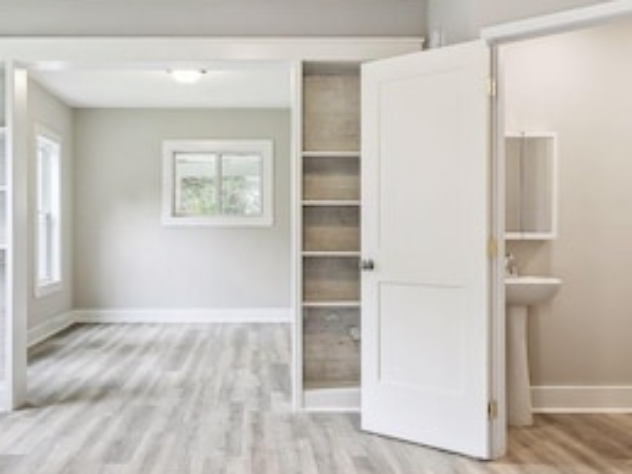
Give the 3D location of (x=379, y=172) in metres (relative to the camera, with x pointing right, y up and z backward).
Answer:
(0.35, 0.38, -4.36)

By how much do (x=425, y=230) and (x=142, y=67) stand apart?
7.27 ft

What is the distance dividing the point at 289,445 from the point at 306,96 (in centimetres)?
225

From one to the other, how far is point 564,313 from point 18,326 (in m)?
3.55

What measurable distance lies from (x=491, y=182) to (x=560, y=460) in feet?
4.79

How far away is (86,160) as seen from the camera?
890 centimetres

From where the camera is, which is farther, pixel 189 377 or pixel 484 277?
pixel 189 377

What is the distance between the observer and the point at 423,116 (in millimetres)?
4170

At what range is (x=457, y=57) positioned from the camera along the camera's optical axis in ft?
13.1

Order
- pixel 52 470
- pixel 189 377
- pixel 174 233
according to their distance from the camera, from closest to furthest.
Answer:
pixel 52 470, pixel 189 377, pixel 174 233

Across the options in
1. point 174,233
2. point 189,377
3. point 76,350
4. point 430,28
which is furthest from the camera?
point 174,233

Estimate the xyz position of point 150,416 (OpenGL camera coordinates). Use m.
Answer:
(-1.06, -1.13, -4.65)

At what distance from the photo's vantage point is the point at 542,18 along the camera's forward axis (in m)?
3.78

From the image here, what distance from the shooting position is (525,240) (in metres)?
4.98

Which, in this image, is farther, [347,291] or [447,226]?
[347,291]

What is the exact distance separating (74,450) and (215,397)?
1462 mm

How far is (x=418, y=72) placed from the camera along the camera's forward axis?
13.8 ft

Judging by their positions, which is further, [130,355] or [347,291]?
[130,355]

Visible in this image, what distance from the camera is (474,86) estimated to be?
392 cm

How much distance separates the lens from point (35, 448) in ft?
12.8

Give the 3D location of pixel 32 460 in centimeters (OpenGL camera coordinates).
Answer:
(-145, -113, -370)

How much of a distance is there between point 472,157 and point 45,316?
546 centimetres

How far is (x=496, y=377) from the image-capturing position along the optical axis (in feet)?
13.1
